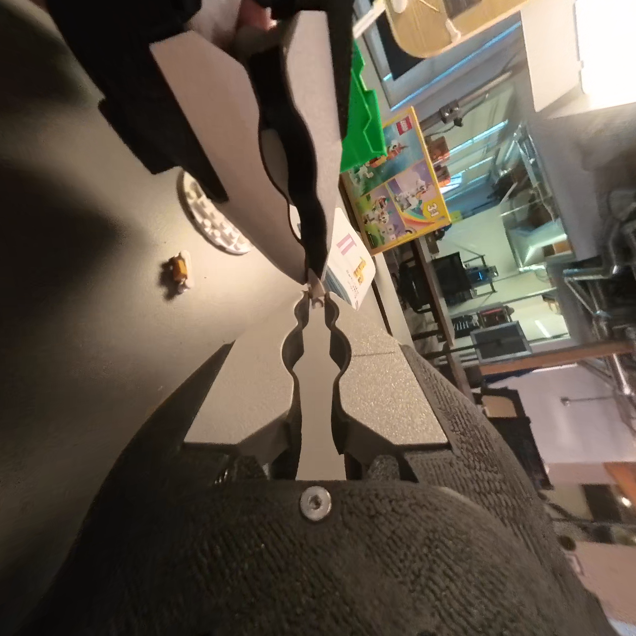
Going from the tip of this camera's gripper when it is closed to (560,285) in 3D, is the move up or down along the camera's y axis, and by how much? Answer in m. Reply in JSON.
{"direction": "up", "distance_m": 0.569}

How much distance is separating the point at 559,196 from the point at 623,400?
3.825 m

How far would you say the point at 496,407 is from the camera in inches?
89.88

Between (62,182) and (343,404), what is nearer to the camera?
(343,404)

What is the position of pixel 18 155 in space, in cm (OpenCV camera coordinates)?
(-11.2, -6.0, 10.0)

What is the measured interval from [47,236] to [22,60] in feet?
0.257

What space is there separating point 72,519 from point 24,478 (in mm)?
20

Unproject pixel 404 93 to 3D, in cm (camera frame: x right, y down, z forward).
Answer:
(132.5, -344.6, 409.8)

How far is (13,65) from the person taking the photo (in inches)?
4.19

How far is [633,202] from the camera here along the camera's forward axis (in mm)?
3152

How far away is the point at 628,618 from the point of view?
3.894 meters

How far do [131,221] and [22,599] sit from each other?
136mm

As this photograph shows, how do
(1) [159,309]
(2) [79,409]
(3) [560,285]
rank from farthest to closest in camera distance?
1. (3) [560,285]
2. (1) [159,309]
3. (2) [79,409]

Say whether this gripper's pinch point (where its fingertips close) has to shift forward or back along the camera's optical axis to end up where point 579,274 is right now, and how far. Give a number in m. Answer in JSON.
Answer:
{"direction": "forward", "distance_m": 3.981}

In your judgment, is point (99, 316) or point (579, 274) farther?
point (579, 274)

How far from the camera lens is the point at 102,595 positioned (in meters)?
0.040

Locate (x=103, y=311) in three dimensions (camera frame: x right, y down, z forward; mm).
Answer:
(-87, -3, 109)

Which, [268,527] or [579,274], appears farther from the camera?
[579,274]

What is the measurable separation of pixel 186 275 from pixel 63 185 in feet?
0.186

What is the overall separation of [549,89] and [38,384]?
0.841 m

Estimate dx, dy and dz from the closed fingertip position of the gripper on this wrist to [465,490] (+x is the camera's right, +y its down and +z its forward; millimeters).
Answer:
(31, 49, -98)

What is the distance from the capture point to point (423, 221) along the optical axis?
1.464ft

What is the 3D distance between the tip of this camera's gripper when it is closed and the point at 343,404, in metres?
0.088

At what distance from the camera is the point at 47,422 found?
0.087 metres

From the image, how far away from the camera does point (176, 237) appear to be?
0.489ft

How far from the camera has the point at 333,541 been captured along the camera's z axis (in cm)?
4.5

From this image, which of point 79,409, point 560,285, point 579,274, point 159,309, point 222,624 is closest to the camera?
point 222,624
